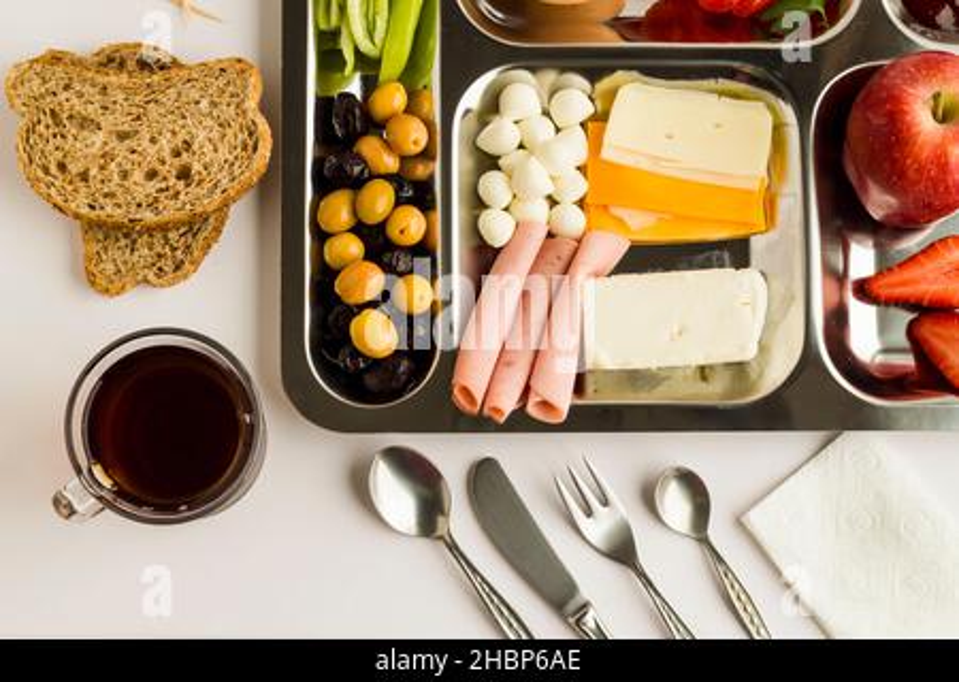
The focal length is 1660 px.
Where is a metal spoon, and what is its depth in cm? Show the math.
Location: (431, 521)
Edges: (380, 452), (523, 638)
Apparent span = √((523 − 380)² + (638 − 452)²) = 235 px
Actual span ≈ 10.4 cm
Distance from the camera = focal length × actual span / apparent span = 1660 × 10.4 / 235 = 73.5 cm
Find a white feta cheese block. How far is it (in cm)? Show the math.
Location: (674, 320)
Edges: (584, 329), (766, 310)
Apparent span = √((766 − 584)² + (329 − 310)²) = 183 px
Actual span ≈ 8.1 cm
Distance from the camera = focal length × actual span / apparent span = 1660 × 8.1 / 183 = 73.5 cm
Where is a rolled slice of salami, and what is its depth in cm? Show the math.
Location: (495, 316)
Edges: (459, 408), (531, 222)
Apparent span = √((531 − 459)² + (408 − 222)²) = 199 px
Actual span ≈ 8.8 cm
Distance from the camera = focal length × actual span / apparent span = 1660 × 8.8 / 199 = 73.4 cm
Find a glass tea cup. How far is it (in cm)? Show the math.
Location: (163, 431)
Edges: (54, 499), (248, 376)
Apparent span = √((248 − 54)² + (499 − 376)²) = 230 px
Actual span ≈ 9.8 cm
Distance from the camera = focal length × actual span / apparent span = 1660 × 9.8 / 230 = 70.7 cm
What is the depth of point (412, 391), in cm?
72.9
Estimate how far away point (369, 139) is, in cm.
74.3
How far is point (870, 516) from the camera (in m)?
0.74
